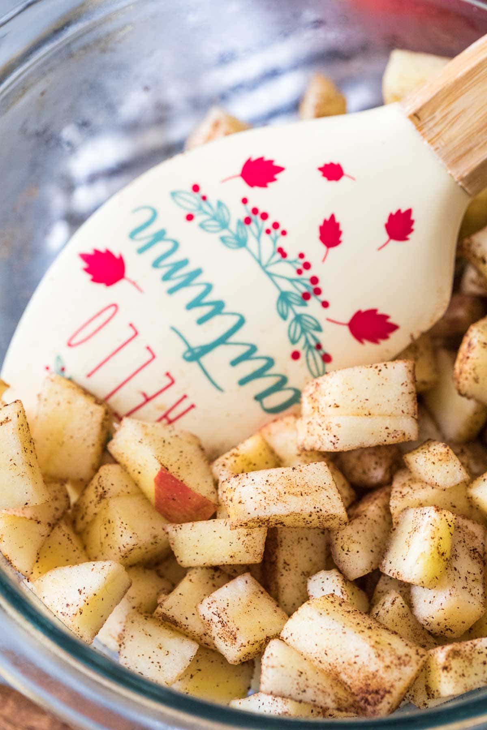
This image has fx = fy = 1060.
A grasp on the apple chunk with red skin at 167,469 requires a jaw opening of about 0.6 inches.
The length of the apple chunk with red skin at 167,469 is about 1.0 inches.
